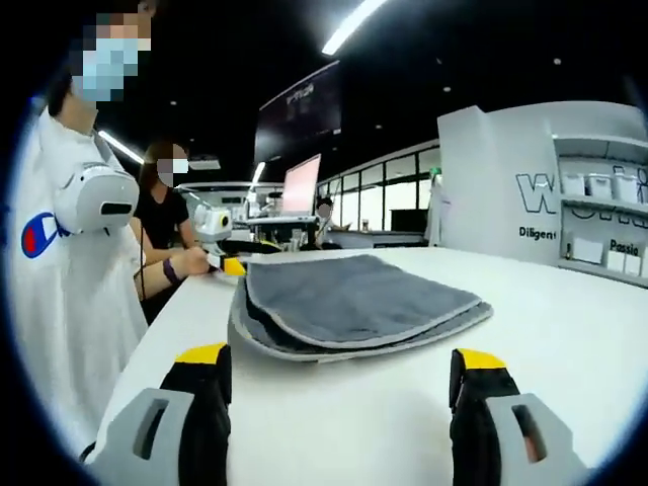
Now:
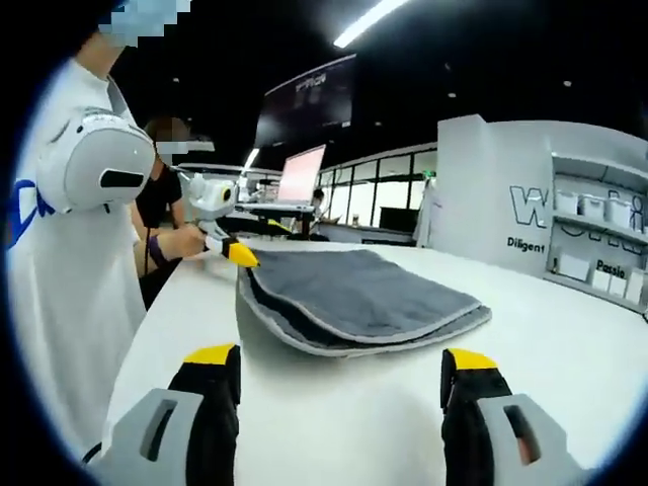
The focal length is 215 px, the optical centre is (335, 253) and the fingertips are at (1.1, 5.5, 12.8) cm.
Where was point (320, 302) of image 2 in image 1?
[303, 310]
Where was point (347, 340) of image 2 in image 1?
[314, 346]
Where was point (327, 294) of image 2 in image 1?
[314, 302]
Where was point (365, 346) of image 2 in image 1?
[333, 351]
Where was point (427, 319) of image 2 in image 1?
[415, 321]
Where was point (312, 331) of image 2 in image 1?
[281, 338]
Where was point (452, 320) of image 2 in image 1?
[443, 321]
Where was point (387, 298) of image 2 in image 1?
[376, 302]
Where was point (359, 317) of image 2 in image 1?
[338, 323]
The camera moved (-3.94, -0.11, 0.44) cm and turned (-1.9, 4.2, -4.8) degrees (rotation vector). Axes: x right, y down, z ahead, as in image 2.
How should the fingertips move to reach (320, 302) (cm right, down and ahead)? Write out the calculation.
In image 1: (303, 310)
Lens distortion: small
Without the rotation = (303, 310) rotated by (1.9, -4.2, 4.8) degrees = (283, 300)
Disparity in x = 283 - 320 = -37 px
Pixels from centre = 283 - 335 = -52 px
Depth = (focal length * move right - pixels from centre * move ahead) / disparity = (215 * (-3.94) - (-52) * 0.44) / (-37) = (-847.1 - (-22.88)) / (-37) = -824.22 / (-37) = 22.3 cm
Right of the camera = (x - centre x) * depth / focal length = (320 - 335) * 22.3 / 215 = -1.6 cm
Down from the camera = (y - centre y) * depth / focal length = (302 - 253) * 22.3 / 215 = 5.1 cm
Offset = (right, down, depth) - fingertips = (-1.6, 5.1, 22.3) - (1.1, 5.5, 12.8) = (-2.7, -0.4, 9.5) cm
Would closing now pinch that exact spot? no
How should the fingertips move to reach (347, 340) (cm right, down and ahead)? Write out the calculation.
In image 1: (314, 346)
Lens distortion: small
Without the rotation = (314, 346) rotated by (1.9, -4.2, 4.8) degrees = (291, 336)
Disparity in x = 291 - 347 = -56 px
Pixels from centre = 291 - 335 = -44 px
Depth = (focal length * move right - pixels from centre * move ahead) / disparity = (215 * (-3.94) - (-44) * 0.44) / (-56) = (-847.1 - (-19.36)) / (-56) = -827.74 / (-56) = 14.8 cm
Right of the camera ~ 0.9 cm
Down from the camera ~ 6.3 cm
Offset = (right, down, depth) - fingertips = (0.9, 6.3, 14.8) - (1.1, 5.5, 12.8) = (-0.2, 0.8, 2.0) cm
Would closing now pinch that exact spot? no
